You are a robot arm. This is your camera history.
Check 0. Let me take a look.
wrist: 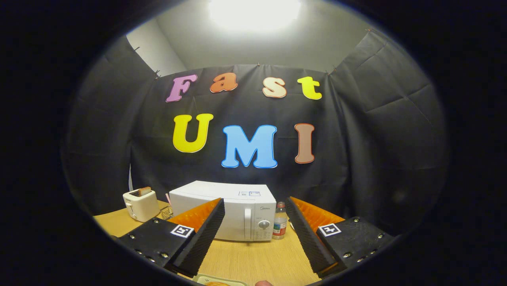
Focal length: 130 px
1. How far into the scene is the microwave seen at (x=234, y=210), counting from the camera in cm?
about 36.9 cm
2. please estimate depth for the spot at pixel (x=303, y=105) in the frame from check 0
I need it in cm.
about 85.5 cm
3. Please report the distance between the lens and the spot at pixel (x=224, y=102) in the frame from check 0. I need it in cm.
about 87.2 cm
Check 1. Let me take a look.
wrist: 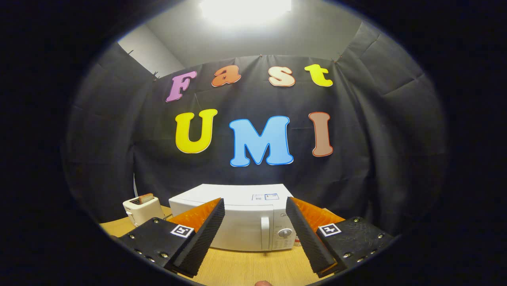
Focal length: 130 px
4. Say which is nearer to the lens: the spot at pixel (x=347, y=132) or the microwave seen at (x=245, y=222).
the microwave seen at (x=245, y=222)
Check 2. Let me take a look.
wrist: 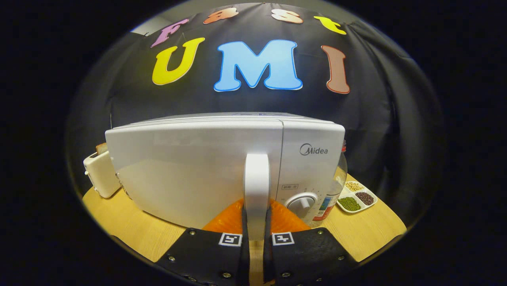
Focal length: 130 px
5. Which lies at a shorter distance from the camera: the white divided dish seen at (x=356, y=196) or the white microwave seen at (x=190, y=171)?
the white microwave
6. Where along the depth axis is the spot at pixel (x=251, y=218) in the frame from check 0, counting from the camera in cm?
about 37.0 cm
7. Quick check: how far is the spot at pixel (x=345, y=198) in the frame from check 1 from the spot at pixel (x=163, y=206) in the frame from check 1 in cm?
about 117.9 cm
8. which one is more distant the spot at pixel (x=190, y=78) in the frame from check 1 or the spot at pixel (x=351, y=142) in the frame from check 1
the spot at pixel (x=190, y=78) in the frame from check 1
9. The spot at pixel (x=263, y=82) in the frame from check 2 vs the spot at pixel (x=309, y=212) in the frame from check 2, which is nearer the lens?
the spot at pixel (x=309, y=212) in the frame from check 2
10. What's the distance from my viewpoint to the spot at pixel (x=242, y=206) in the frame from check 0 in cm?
about 37.1 cm
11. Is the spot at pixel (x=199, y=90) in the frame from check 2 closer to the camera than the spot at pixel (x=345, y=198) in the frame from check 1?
yes
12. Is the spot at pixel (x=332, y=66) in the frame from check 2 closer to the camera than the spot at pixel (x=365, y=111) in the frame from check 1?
yes
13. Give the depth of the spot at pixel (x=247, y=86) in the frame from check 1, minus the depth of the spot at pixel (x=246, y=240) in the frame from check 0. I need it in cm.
40.6 cm
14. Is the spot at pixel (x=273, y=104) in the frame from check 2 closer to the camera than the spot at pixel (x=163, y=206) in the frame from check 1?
yes
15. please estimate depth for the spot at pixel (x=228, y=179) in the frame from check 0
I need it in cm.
about 77.2 cm
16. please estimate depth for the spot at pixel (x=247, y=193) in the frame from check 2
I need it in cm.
about 9.6 cm
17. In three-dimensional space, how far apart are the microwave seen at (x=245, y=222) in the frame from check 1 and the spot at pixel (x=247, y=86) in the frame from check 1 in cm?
about 84.4 cm
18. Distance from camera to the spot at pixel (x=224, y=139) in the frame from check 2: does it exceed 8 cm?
yes
